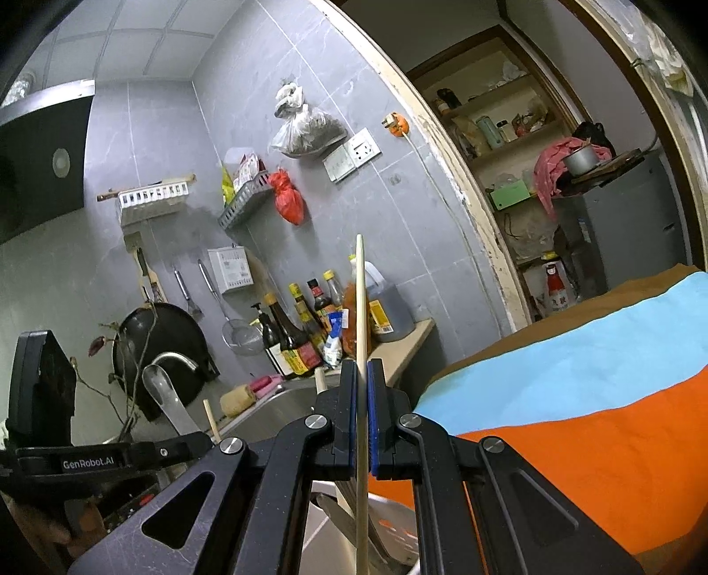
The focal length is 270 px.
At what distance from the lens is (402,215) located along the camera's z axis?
676 mm

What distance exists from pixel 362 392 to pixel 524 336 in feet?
1.161

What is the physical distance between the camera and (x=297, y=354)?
0.740m

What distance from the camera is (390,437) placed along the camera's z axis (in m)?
0.075

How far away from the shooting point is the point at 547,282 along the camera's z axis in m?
1.293

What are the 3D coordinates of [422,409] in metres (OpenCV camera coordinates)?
(0.092, 0.153, 0.344)

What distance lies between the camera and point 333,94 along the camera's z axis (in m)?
0.628

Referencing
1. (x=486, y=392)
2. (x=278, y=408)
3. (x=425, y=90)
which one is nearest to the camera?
(x=486, y=392)

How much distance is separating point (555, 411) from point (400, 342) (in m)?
0.482

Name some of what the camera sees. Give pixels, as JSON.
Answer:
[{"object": "single pale chopstick", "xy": [361, 301]}]

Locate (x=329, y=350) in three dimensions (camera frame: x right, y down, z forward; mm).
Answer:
(-74, 147, 754)

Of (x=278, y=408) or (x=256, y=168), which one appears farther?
(x=256, y=168)

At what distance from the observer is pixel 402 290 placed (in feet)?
2.469

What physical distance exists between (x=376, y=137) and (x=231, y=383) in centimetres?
84.0

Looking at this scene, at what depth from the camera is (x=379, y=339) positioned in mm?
731

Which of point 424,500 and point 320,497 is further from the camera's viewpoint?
point 320,497

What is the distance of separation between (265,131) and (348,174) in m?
0.399

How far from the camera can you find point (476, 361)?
0.380 metres
